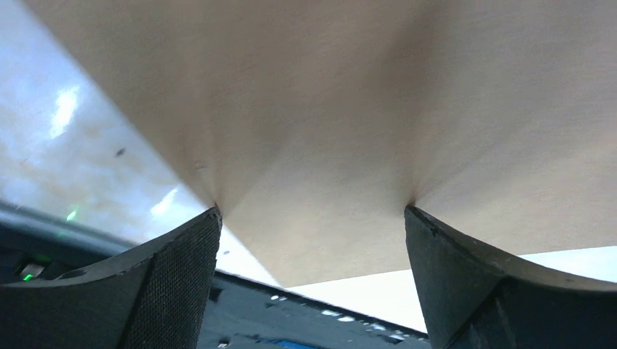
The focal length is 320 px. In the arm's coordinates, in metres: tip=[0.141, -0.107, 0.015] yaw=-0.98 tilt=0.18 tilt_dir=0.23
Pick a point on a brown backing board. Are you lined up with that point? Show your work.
Brown backing board: at (328, 110)
Where the gripper would land: (313, 206)
Error right in the picture ~ 0.005 m
Error up in the picture ~ 0.053 m
Picture right, in the arm's axes = (cos(yaw), sin(yaw)) = (cos(-0.98), sin(-0.98)) = (0.557, -0.830)
Picture up, in the arm's axes = (-sin(yaw), cos(yaw)) = (0.830, 0.557)
Move = error right * picture right + error up * picture up = 0.005 * (0.557, -0.830) + 0.053 * (0.830, 0.557) = (0.047, 0.025) m
Target = tip + move = (0.141, -0.107) + (0.047, 0.025) = (0.188, -0.082) m
Length of the move = sqrt(0.047**2 + 0.025**2) = 0.053 m
Lined up (within 0.02 m)? 0.053 >= 0.02, so no
